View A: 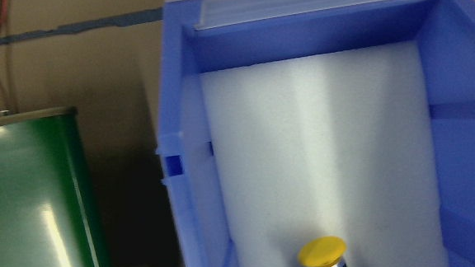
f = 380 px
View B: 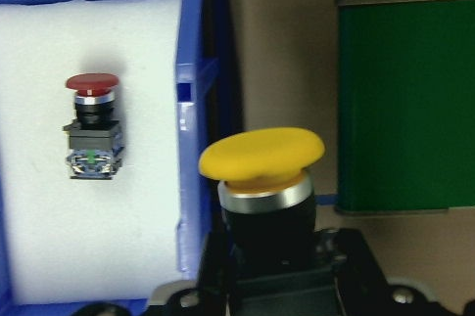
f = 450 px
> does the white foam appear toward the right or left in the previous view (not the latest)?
Right
